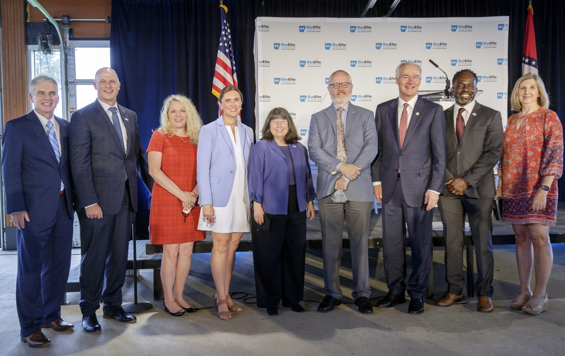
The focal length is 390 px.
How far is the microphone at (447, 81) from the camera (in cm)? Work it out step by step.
Edges: (429, 59), (449, 98)
True size across the view ≈ 40.1 cm
Apparent size = √((449 − 429)² + (98 − 59)²) = 44 px
Depth = focal length × true size / apparent size = 390 × 40.1 / 44 = 355.4 cm
